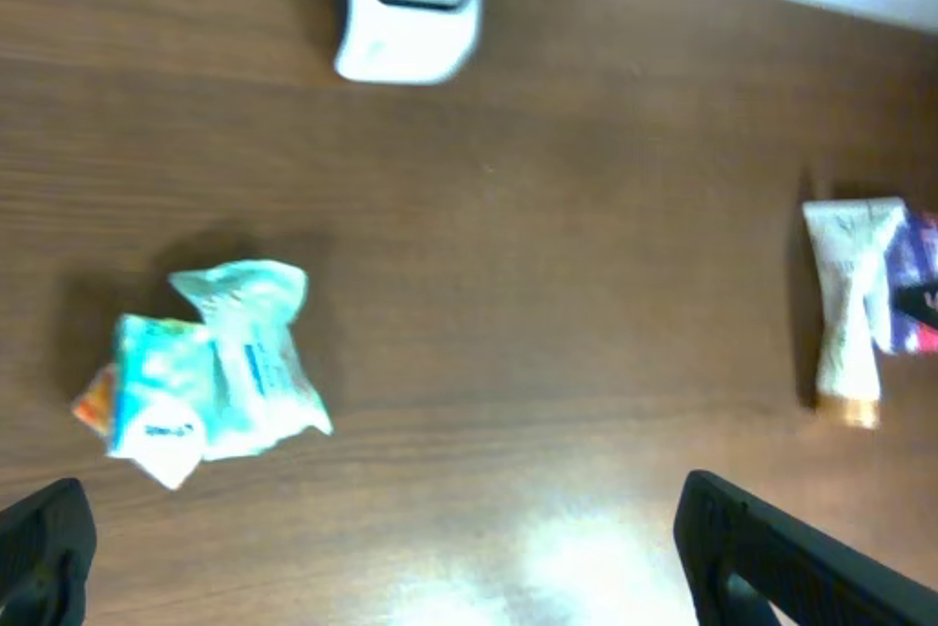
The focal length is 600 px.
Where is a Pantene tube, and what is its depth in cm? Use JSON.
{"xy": [851, 225], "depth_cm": 56.9}
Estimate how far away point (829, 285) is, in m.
0.566
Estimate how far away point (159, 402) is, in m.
0.319
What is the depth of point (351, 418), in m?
0.413
